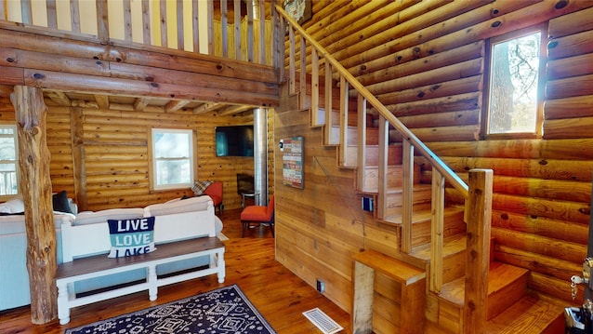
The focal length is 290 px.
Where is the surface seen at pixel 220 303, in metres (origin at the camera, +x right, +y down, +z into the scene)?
(-0.75, 1.35, 2.84)

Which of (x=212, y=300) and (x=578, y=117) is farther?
(x=212, y=300)

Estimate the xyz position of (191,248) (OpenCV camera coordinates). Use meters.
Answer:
(-1.15, 0.90, 3.15)

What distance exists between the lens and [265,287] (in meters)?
3.17

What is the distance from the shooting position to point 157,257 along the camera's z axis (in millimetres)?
2912

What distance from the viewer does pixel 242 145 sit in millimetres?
6591

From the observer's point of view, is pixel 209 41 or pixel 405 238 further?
pixel 209 41

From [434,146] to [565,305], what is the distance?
5.09 ft

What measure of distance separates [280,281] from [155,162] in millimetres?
4568

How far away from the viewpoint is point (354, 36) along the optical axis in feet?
12.4

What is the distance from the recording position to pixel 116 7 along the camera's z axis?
12.4 feet

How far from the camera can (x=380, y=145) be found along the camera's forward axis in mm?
2157

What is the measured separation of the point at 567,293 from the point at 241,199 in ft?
21.2

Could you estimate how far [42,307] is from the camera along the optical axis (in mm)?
2537

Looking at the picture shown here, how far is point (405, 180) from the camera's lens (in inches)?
79.0

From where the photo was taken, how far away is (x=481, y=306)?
1588mm

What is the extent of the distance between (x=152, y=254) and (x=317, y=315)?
1.78 meters

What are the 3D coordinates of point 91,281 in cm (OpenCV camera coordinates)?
(-209, 117, 292)

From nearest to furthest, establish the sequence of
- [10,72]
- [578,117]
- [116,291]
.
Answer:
[578,117]
[10,72]
[116,291]

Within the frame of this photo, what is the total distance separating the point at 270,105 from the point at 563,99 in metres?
2.70

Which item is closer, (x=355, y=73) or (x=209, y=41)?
(x=209, y=41)

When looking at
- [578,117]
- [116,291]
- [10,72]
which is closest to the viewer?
[578,117]

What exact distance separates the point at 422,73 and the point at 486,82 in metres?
0.64
